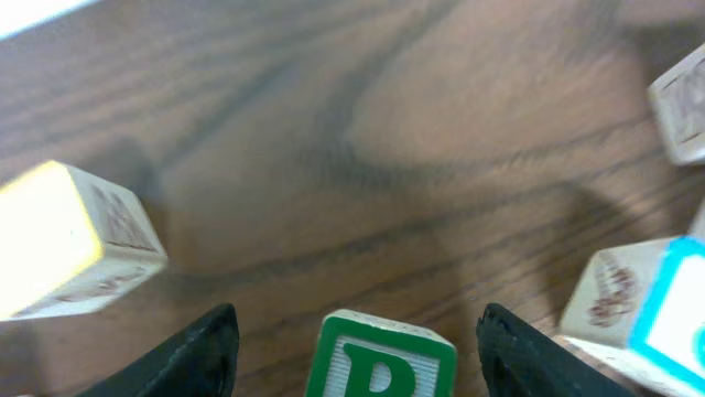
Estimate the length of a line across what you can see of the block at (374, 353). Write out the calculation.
Actual span ≈ 3.0 cm
Opposite edges: (315, 353), (456, 353)
Apparent span = 456 - 315 = 141 px
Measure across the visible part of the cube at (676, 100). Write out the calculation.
Actual span ≈ 3.1 cm
Opposite edges: (676, 64), (676, 163)
Apparent span = 163 - 64 = 99 px
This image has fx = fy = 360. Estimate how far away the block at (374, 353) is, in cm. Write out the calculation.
Distance = focal length * actual span / apparent span = 360 * 3.0 / 141 = 7.7 cm
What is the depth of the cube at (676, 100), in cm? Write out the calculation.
Distance = focal length * actual span / apparent span = 360 * 3.1 / 99 = 11.3 cm
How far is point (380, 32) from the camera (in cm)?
13.3
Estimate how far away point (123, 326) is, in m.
0.11
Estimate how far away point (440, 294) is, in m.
0.11
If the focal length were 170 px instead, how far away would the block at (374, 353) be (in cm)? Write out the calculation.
Distance = focal length * actual span / apparent span = 170 * 3.0 / 141 = 3.6 cm
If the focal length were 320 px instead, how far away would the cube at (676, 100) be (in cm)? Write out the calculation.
Distance = focal length * actual span / apparent span = 320 * 3.1 / 99 = 10.0 cm
